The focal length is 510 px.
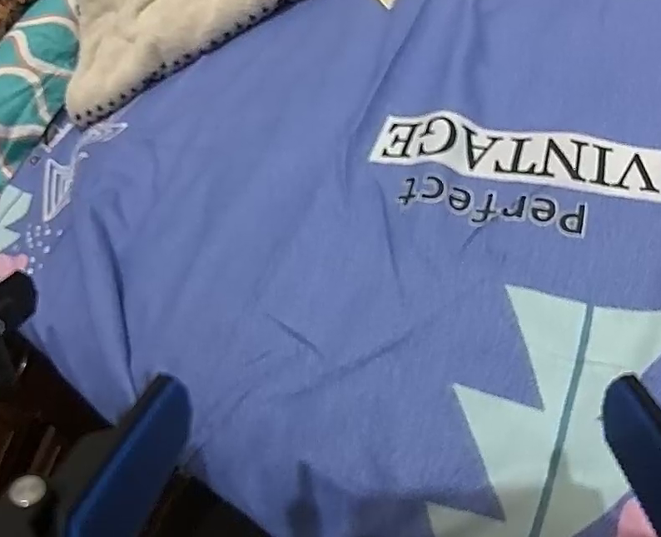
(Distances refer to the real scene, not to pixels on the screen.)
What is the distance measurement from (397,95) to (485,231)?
4.63 inches

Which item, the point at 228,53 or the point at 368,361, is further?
the point at 228,53

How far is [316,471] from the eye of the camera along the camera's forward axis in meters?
0.214

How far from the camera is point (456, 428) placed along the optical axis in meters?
0.200

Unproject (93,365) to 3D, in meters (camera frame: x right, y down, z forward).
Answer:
(-0.169, 0.069, 0.335)

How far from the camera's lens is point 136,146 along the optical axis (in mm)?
431

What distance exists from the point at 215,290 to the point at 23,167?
0.410m

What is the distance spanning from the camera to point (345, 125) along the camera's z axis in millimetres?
316

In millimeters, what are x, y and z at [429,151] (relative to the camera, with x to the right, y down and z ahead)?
(53, -63, 271)

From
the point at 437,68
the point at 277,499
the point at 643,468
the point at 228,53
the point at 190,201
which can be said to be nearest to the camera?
the point at 643,468

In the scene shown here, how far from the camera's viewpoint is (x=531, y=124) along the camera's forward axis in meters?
0.264

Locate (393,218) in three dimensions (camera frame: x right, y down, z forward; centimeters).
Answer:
(3.2, -2.6, 26.2)

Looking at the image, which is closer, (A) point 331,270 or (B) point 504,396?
(B) point 504,396

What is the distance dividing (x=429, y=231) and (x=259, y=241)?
0.098m

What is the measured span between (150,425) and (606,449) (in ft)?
0.544

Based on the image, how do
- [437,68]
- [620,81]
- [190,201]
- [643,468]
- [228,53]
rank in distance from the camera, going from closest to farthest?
[643,468] → [620,81] → [437,68] → [190,201] → [228,53]

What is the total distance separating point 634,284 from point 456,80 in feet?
0.539

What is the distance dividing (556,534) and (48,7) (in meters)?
0.745

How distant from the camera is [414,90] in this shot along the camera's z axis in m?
0.303

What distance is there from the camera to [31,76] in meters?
0.521

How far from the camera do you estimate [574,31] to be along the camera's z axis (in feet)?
0.949

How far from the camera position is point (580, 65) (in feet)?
0.896
